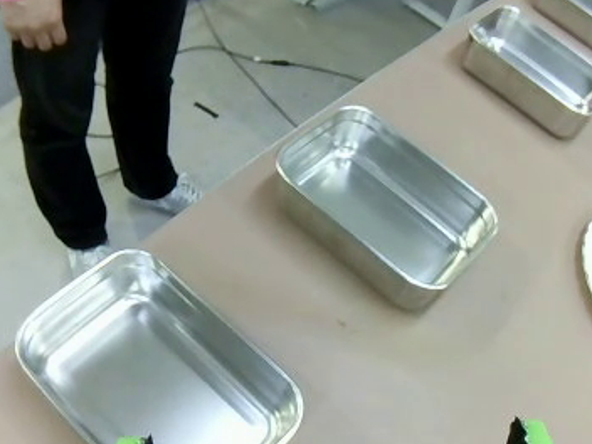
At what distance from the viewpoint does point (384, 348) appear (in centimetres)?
49.5

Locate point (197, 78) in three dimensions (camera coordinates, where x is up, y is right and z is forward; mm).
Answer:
(477, -321, 1960)

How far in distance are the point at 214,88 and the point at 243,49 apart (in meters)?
0.226

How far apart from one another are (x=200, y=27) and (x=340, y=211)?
68.71 inches

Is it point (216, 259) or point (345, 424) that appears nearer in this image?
point (345, 424)

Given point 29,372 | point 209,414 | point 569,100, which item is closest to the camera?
point 29,372

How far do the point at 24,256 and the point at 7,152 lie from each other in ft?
1.253

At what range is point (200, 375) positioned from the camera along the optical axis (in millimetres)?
447

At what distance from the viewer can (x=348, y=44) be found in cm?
219.4

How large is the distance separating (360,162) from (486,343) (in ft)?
0.697

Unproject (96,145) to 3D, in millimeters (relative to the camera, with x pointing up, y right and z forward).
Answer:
(233, -584, 1728)

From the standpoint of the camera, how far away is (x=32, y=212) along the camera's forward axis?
5.158ft

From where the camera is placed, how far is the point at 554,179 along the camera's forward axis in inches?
25.88

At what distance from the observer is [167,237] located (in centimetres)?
51.6

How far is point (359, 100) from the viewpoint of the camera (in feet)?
2.178

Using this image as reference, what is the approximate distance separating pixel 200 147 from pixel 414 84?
1172 millimetres

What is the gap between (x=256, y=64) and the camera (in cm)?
204.0

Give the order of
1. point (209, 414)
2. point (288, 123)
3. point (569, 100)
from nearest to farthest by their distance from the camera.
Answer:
point (209, 414) → point (569, 100) → point (288, 123)

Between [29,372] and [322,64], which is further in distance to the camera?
[322,64]

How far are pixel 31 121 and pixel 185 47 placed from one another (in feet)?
3.438

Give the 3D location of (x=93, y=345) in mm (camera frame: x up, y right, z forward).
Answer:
(-93, -156, 444)

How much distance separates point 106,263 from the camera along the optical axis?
429 millimetres

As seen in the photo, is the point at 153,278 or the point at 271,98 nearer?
the point at 153,278
